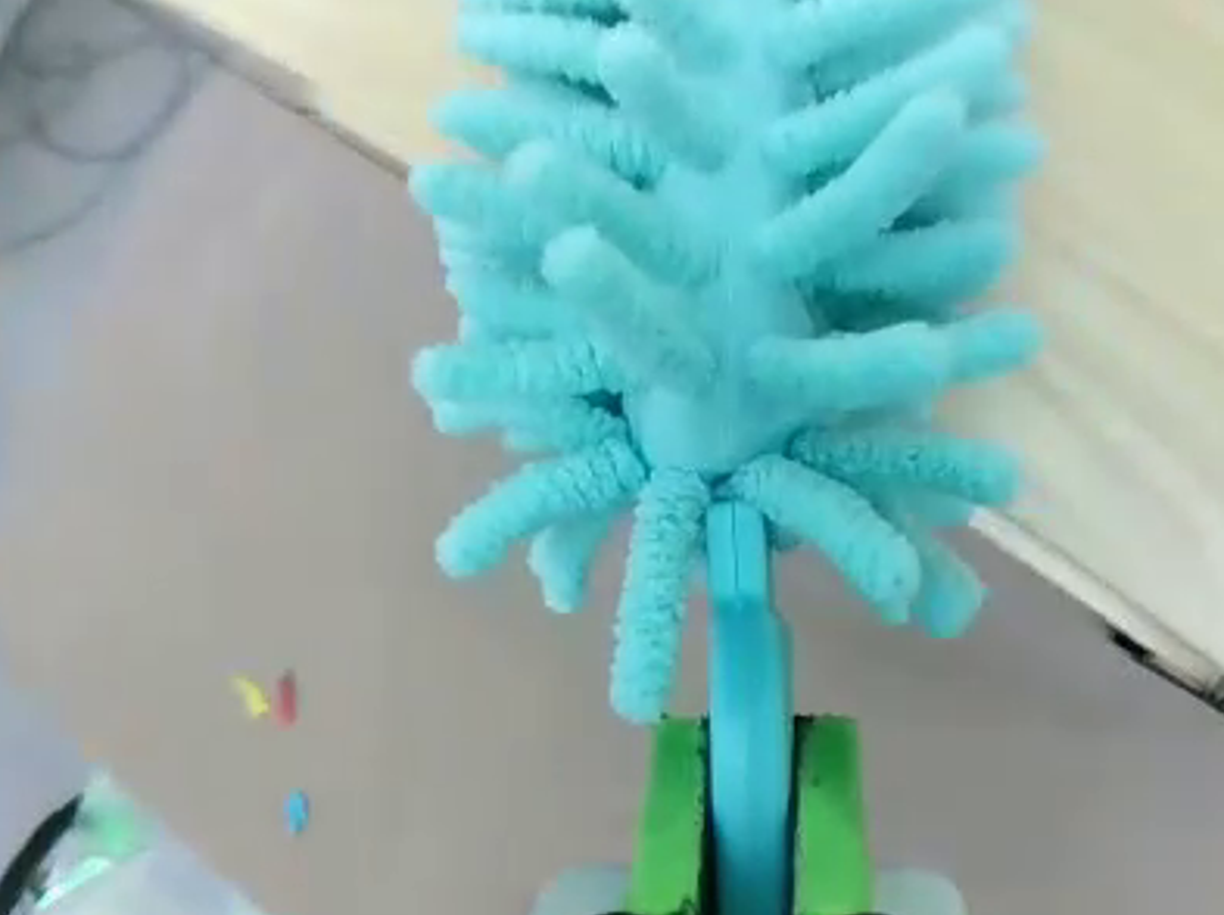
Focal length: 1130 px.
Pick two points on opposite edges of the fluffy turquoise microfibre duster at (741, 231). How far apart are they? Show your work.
Actual size ≈ 6.5 cm
Endpoints: (437, 231), (1010, 231)
Size in the image = 1010 - 437 = 573 px
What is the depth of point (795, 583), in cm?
53.6
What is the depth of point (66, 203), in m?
1.626
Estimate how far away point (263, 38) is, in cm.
21.2
